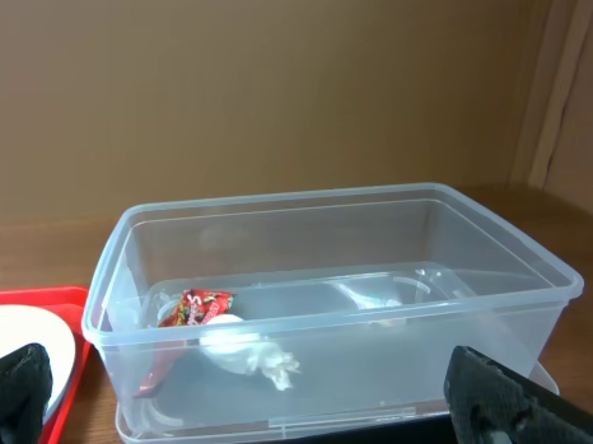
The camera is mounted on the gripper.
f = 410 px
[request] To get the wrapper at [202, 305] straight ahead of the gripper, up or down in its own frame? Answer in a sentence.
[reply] To aim directly at the wrapper at [202, 305], the end effector must shift, in its own frame, down.
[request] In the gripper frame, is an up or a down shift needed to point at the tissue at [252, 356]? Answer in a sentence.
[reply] In the gripper's frame, pointing straight at the tissue at [252, 356] requires the gripper to move down.
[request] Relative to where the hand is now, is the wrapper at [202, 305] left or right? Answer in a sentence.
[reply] The wrapper at [202, 305] lies to the gripper's left.
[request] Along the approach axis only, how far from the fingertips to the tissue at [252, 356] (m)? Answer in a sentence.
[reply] The remaining forward travel before the fingers are even with the tissue at [252, 356] is 0.116 meters.
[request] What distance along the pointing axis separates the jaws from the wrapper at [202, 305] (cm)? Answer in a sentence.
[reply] In the pointing direction, the distance still to close between the jaws and the wrapper at [202, 305] is 24.5 centimeters.
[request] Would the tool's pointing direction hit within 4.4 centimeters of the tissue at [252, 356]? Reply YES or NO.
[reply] NO
